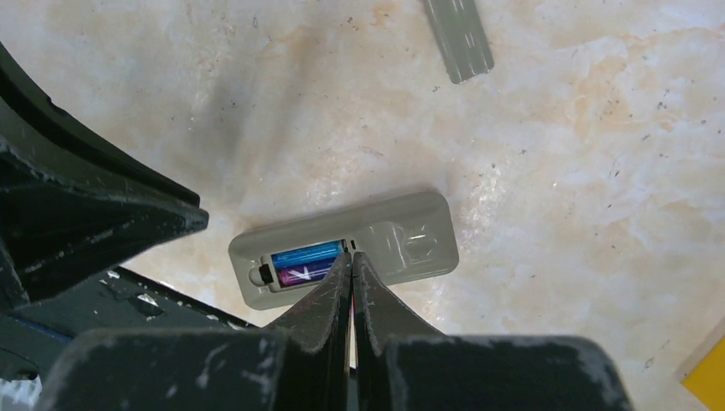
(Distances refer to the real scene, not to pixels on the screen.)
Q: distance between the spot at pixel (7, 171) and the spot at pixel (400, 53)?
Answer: 17.5 centimeters
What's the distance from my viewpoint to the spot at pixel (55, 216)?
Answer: 13.2 centimeters
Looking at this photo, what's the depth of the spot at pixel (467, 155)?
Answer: 21.2 centimeters
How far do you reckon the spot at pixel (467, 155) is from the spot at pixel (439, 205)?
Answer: 3.3 centimeters
